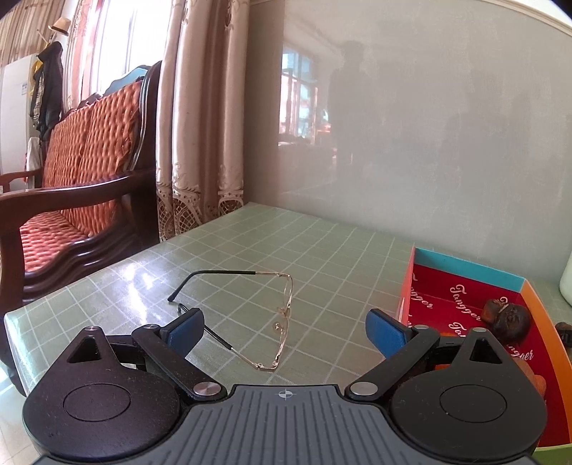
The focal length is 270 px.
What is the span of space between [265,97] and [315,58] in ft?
0.485

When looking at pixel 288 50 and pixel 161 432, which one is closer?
pixel 161 432

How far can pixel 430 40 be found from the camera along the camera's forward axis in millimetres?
326

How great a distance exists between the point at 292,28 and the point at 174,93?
0.297 meters

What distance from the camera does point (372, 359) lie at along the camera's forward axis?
0.668 ft

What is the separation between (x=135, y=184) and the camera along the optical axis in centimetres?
57.1

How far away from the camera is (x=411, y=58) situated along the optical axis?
0.363m

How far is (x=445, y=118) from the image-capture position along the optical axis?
0.377 metres

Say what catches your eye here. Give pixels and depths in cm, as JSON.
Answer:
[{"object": "table", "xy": [321, 250], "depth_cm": 38.9}, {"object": "open box", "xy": [463, 264], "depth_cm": 26.0}, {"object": "dark wrinkled fruit", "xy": [507, 316], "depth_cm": 20.1}, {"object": "wooden sofa", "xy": [72, 171], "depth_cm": 83.3}]

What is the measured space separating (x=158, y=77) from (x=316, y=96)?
0.421 metres

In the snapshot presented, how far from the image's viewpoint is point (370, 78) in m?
0.420

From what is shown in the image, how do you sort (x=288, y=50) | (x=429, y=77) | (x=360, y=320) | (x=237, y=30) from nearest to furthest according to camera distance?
(x=360, y=320)
(x=429, y=77)
(x=237, y=30)
(x=288, y=50)

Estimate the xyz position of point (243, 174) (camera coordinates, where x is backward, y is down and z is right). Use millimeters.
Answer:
(-642, -182, -106)

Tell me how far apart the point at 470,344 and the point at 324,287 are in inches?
9.01

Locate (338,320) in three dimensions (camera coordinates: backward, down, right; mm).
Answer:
(-248, 71, 50)

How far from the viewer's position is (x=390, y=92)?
41.2 cm

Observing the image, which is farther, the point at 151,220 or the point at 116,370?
the point at 151,220

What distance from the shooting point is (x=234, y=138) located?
1.764 feet
